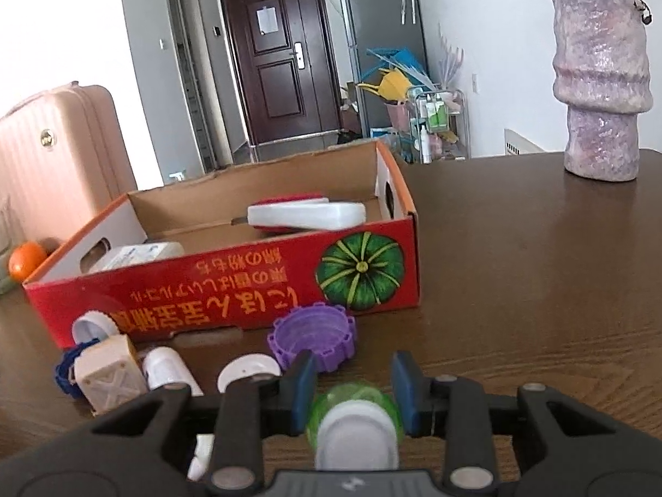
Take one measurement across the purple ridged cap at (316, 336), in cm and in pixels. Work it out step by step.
Physical size ≈ 5.5 cm
Endpoints: (270, 333), (355, 340)
Size in pixels = √((355 - 270)² + (340 - 333)²) = 85 px
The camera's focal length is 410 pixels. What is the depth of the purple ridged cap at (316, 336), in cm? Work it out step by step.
Distance = focal length × physical size / size in pixels = 410 × 5.5 / 85 = 26.5 cm
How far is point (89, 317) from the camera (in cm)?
27.0
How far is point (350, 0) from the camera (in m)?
2.519
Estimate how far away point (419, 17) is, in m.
2.570
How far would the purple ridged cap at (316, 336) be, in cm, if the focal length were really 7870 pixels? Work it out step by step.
Distance = focal length × physical size / size in pixels = 7870 × 5.5 / 85 = 509.2 cm
